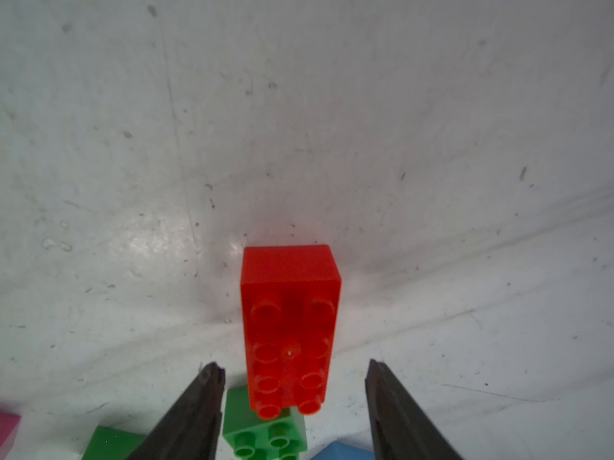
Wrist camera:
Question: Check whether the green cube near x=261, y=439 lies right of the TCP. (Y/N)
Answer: N

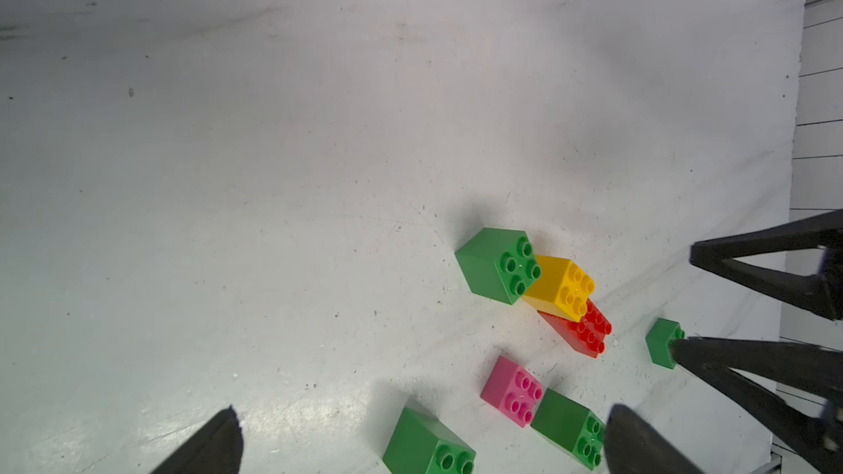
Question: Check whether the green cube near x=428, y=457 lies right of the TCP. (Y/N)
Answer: Y

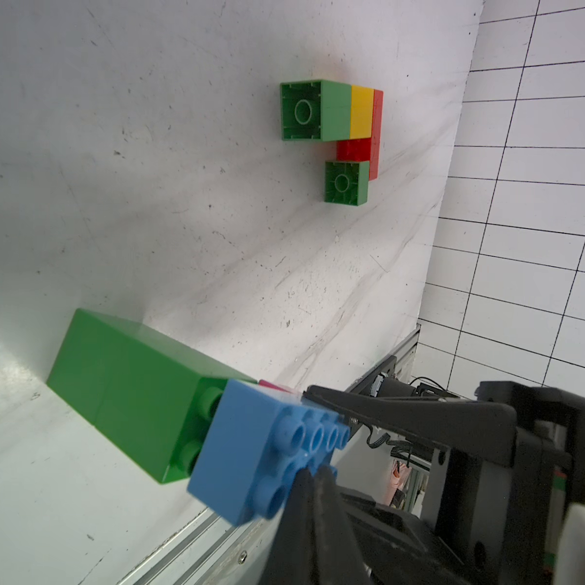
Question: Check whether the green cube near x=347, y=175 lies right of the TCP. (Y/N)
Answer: Y

